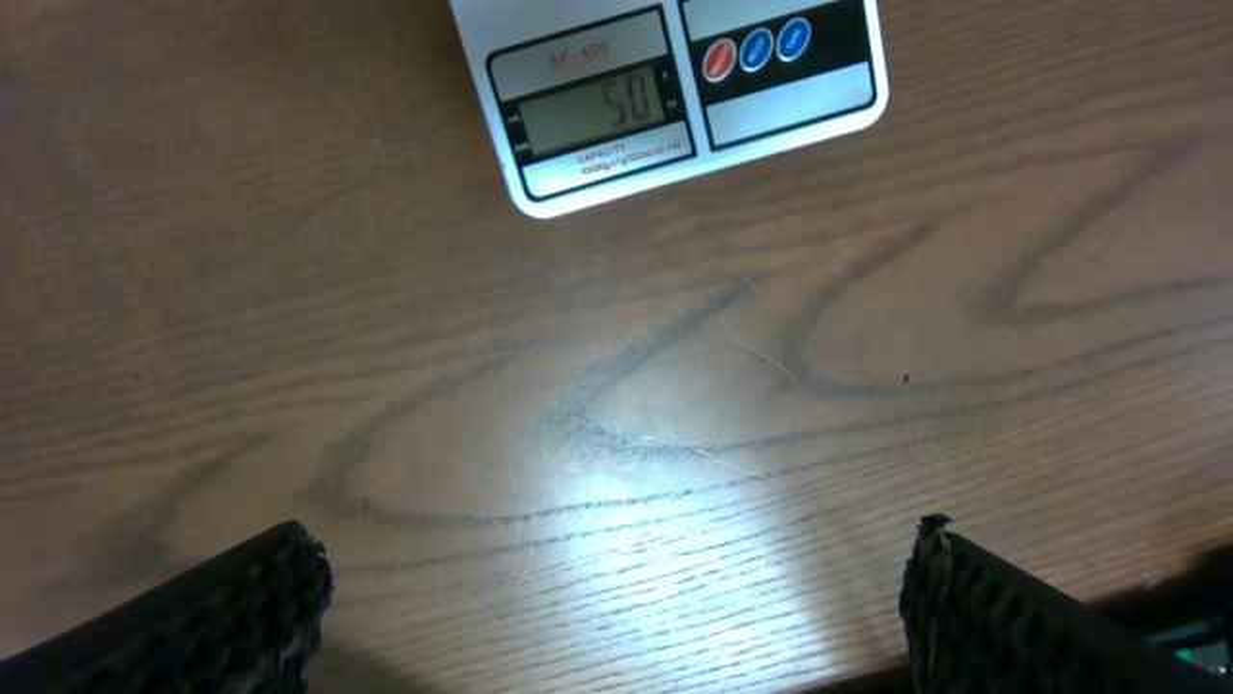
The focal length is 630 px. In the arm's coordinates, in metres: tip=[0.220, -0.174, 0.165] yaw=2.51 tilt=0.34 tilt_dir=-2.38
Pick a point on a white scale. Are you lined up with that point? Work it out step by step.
White scale: pixel (644, 95)
Spot straight below the gripper: (594, 375)
Error right in the image ~ 0.018 m
Error up in the image ~ 0.110 m
Image right, in the arm's axes = (cos(yaw), sin(yaw)) = (cos(2.51), sin(2.51)) = (-0.807, 0.590)
Image up, in the arm's axes = (-sin(yaw), cos(yaw)) = (-0.590, -0.807)
Move = error right * image right + error up * image up = 0.018 * (-0.807, 0.590) + 0.110 * (-0.590, -0.807) = (-0.079, -0.078) m
Goal = tip + move = (0.220, -0.174) + (-0.079, -0.078) = (0.141, -0.252) m
Distance to move = sqrt((-0.079)**2 + (-0.078)**2) = 0.111 m
Lined up (within 0.02 m)? 0.111 >= 0.02, so no
